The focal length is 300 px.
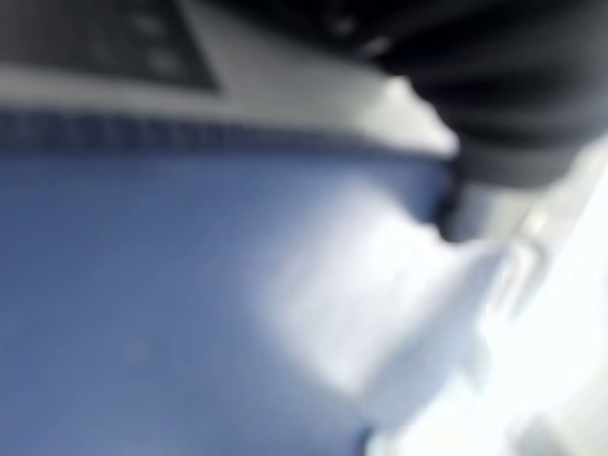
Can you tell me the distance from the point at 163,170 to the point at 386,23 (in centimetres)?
5.4

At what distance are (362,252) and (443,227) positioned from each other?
3.1cm

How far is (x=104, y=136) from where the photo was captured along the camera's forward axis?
0.04 metres

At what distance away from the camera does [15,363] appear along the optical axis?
0.04m

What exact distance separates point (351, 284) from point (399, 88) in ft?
0.20

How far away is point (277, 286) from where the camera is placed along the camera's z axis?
7.1 centimetres

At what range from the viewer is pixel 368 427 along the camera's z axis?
127 mm

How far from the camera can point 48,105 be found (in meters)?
0.04

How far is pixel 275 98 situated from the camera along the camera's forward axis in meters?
0.06

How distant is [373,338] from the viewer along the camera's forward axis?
0.10 m

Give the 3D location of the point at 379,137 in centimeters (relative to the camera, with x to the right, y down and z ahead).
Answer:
(1.8, -2.8, 7.8)

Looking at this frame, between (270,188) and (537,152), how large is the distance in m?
0.06

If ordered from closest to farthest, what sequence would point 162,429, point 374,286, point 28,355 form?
1. point 28,355
2. point 162,429
3. point 374,286

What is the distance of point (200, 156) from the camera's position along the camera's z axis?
2.02 inches

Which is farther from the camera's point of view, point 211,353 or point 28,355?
point 211,353

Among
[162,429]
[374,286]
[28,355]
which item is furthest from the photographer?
[374,286]

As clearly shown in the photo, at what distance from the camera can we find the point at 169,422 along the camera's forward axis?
6.4 cm

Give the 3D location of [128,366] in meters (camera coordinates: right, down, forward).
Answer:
(-0.033, 0.022, 0.055)

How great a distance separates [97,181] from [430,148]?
0.271ft

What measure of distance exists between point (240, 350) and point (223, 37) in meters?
0.07

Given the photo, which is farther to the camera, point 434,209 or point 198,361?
point 434,209

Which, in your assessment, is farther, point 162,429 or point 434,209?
point 434,209

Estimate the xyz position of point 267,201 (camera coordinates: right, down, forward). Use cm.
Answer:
(-0.9, -0.9, 6.1)
